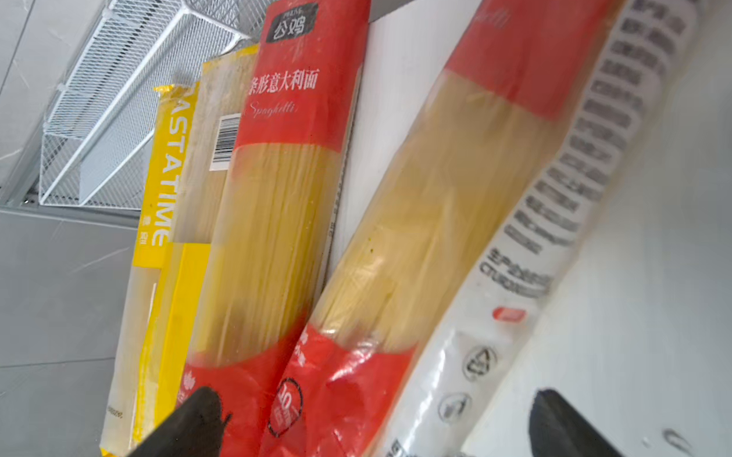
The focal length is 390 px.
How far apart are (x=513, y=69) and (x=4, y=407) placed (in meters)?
0.987

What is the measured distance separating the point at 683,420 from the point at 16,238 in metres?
1.030

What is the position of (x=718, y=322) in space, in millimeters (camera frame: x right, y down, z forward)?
(97, 24, 107)

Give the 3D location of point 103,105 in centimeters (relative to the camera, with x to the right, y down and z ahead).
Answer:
(-34.4, -15.4, 50.9)

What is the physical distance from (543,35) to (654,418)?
4.23 inches

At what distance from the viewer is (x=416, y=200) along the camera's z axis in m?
0.132

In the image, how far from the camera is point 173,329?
25.6 centimetres

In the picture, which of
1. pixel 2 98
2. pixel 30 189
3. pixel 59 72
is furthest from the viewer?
pixel 30 189

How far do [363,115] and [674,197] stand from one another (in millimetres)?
148

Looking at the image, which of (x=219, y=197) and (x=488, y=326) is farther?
(x=219, y=197)

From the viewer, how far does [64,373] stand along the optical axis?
81.2cm

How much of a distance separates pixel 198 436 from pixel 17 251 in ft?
3.141

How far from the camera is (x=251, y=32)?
0.965 ft

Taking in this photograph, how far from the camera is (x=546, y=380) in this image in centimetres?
13.6

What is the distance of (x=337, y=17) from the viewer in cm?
21.3

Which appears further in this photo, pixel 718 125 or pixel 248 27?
pixel 248 27

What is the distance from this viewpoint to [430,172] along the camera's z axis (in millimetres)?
127

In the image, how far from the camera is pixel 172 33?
361 mm

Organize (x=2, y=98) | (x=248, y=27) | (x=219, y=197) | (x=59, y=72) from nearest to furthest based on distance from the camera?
(x=219, y=197) → (x=248, y=27) → (x=59, y=72) → (x=2, y=98)

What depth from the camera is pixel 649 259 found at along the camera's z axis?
11.9 cm

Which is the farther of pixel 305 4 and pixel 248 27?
pixel 248 27

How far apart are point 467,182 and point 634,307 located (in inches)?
2.47

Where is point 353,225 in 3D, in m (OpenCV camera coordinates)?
(-0.007, -0.003, 0.211)
